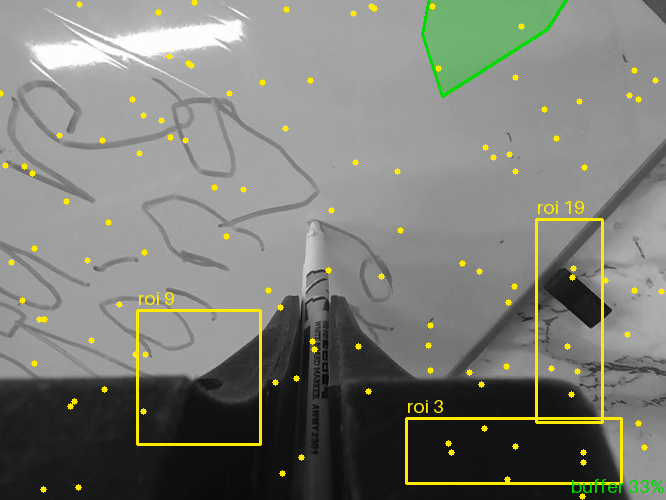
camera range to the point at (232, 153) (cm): 18.0
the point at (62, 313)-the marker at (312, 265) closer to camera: marker at (312, 265)
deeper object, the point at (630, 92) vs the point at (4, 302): point at (4, 302)
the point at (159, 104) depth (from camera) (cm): 17.3
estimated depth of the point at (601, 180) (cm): 18.5
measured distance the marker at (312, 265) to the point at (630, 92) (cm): 15.4
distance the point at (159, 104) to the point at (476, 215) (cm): 15.0
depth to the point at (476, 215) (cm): 19.1
